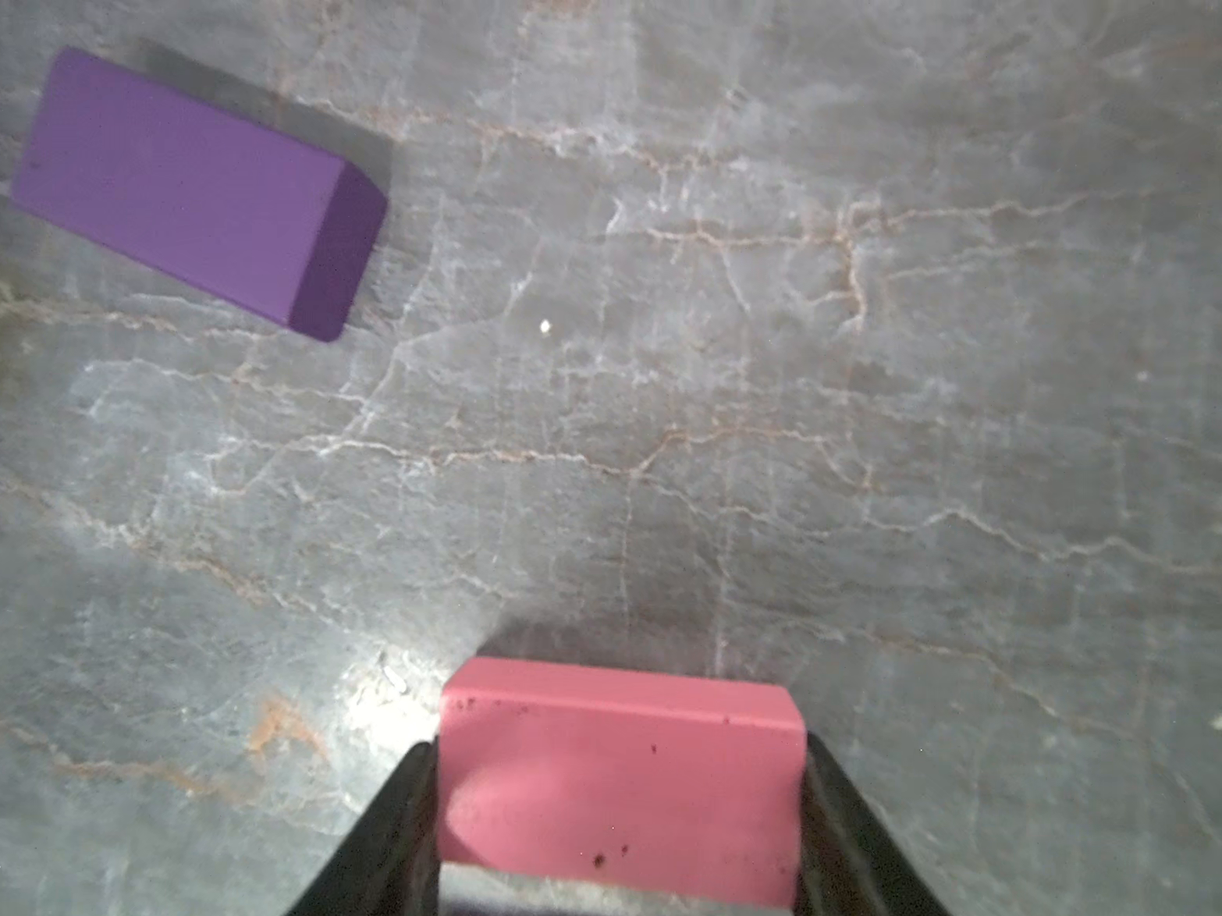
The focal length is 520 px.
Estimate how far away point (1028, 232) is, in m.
0.094
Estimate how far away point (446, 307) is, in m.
0.104
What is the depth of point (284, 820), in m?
0.107
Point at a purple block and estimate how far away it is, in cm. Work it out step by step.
Position in the image: (202, 193)
Edges: (166, 272), (231, 115)
Span in pixels = sqrt((231 - 166)^2 + (272 - 115)^2) = 170 px
Real span ≈ 2.8 cm
Distance = focal length * real span / span in pixels = 520 * 2.8 / 170 = 8.6 cm
